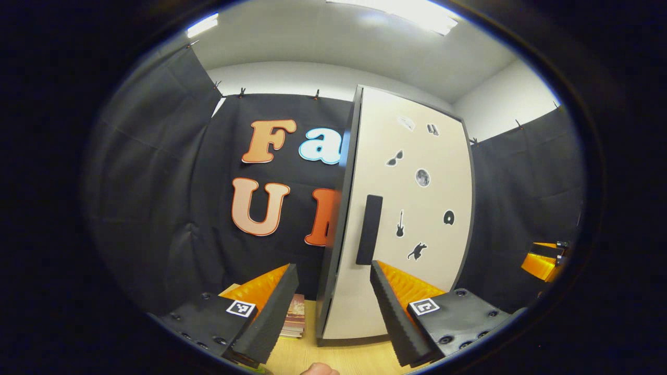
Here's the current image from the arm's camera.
Question: Range to the tall pale cabinet at (x=412, y=218)? (in cm) Just the number.
Answer: 34.1

Question: How far is pixel (x=330, y=280) from where the picture was taken? (in cm) Just the number.
Answer: 29.9

Question: Based on this photo, what's the distance between pixel (x=296, y=105) and pixel (x=337, y=298)? (in cm) Just the number.
Answer: 108.4

Question: How long would a straight line from the tall pale cabinet at (x=412, y=218) to pixel (x=410, y=120) be? (in cm) Just the number.
Answer: 30.4

Question: Measure the straight-line distance from the dark upright handle at (x=369, y=228) to pixel (x=330, y=280). (in cm) Just the number.
Answer: 15.1

Question: Distance from camera: which is greater, pixel (x=410, y=120) or the dark upright handle at (x=369, y=228)?
Answer: pixel (x=410, y=120)

